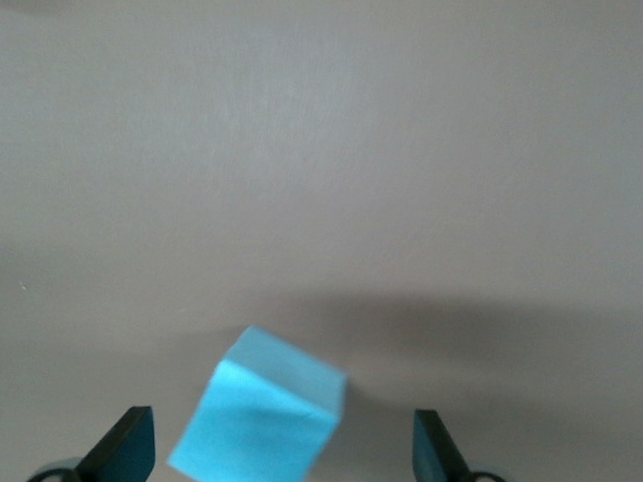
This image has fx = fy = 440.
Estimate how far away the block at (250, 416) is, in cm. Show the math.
Real span ≈ 6.0 cm
Opposite edges: (205, 393), (318, 452)
Span in the image = √((318 - 205)² + (452 - 393)²) = 127 px
Distance = focal length · real span / span in the image = 440 · 6.0 / 127 = 20.8 cm
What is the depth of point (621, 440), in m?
0.24
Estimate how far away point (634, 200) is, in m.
0.23
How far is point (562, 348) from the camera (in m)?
0.24
